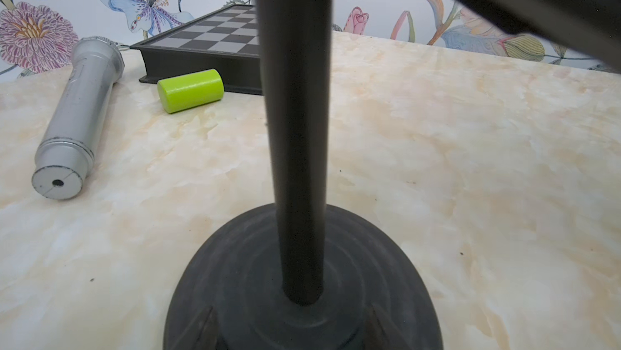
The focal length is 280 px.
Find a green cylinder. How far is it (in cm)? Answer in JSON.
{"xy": [195, 89], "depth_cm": 27.0}
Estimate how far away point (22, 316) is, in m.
0.124
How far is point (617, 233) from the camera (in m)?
0.166
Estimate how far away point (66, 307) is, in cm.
12.7
